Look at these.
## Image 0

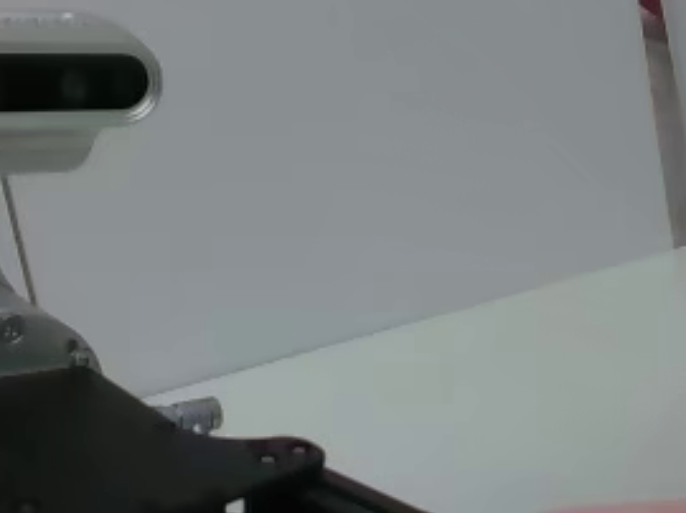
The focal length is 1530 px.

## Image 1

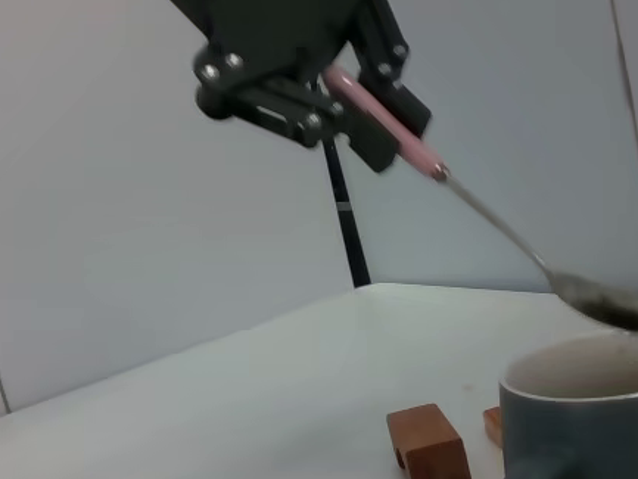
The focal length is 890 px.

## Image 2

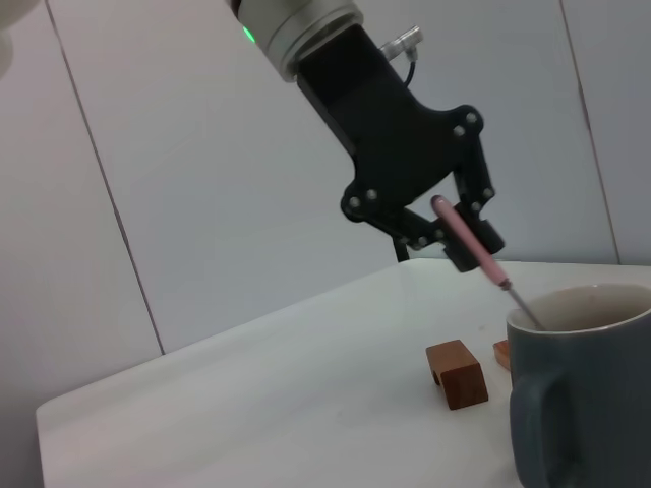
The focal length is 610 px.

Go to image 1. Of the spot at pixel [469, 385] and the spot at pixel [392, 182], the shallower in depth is the spot at pixel [469, 385].
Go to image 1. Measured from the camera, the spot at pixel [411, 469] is 444 millimetres away.
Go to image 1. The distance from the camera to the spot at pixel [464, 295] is 870 millimetres.
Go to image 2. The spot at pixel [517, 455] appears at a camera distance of 293 millimetres.
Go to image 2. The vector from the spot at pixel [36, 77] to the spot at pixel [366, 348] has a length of 526 millimetres.
